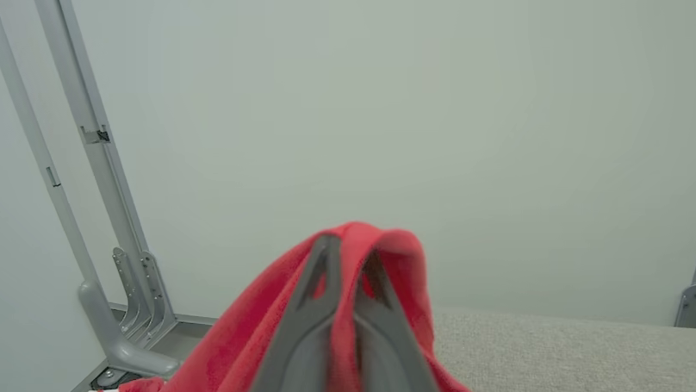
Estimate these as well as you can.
Which one is more in the foreground, the point at x=169, y=230 or the point at x=574, y=162? The point at x=574, y=162, I think.
What's the depth to the point at x=543, y=46? 55.5 centimeters.
Please verify whether the lens is less than 90 centimeters from the point at x=650, y=131. Yes
